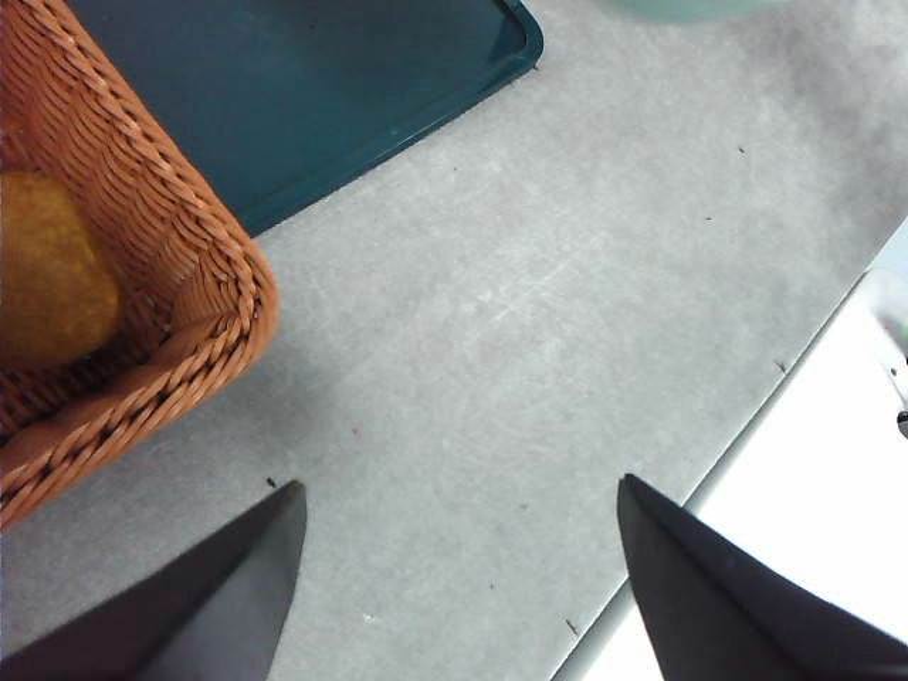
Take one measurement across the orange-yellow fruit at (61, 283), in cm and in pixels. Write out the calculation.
Actual size ≈ 6.7 cm
Endpoints: (61, 185), (61, 365)
Apparent size = 365 − 185 = 180 px
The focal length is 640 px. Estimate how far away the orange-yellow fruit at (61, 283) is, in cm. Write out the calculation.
Depth = focal length × actual size / apparent size = 640 × 6.7 / 180 = 23.8 cm
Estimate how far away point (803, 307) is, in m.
0.439
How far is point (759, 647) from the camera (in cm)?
7.4
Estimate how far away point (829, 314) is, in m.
0.446
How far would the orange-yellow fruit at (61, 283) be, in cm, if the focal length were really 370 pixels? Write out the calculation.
Depth = focal length × actual size / apparent size = 370 × 6.7 / 180 = 13.8 cm
